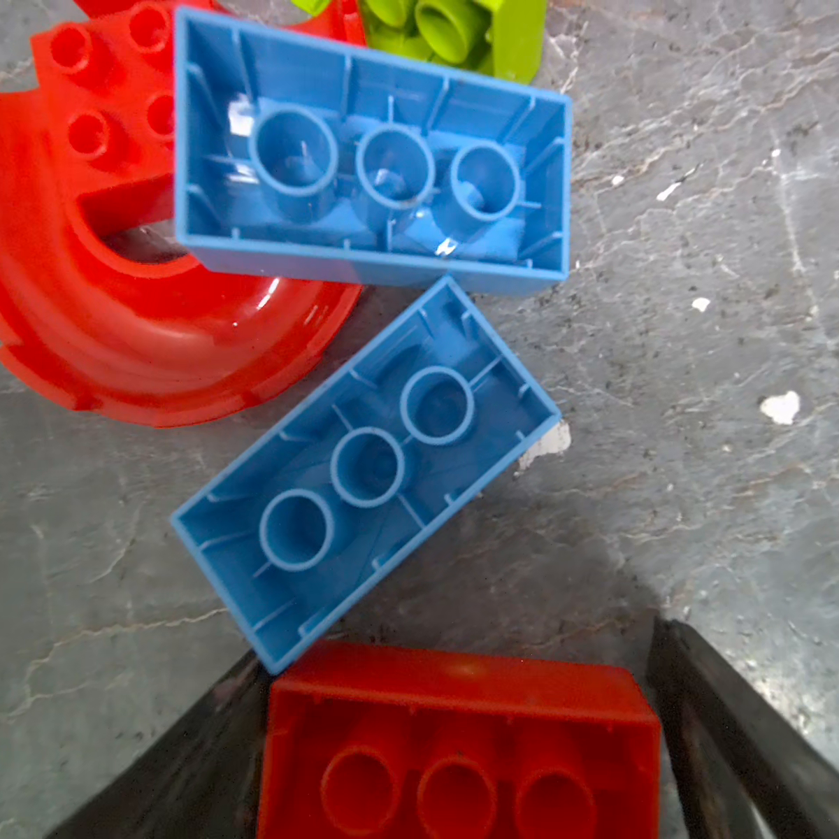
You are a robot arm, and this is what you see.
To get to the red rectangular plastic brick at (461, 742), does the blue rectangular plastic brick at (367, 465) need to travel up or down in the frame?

down

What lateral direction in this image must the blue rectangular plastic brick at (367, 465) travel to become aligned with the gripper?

right

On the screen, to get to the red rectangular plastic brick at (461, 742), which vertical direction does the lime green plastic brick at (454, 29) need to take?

down

